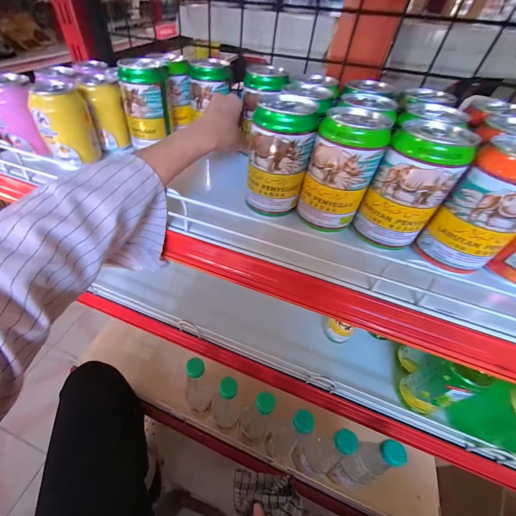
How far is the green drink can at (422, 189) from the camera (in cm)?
24.6
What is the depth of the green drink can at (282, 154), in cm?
27.6
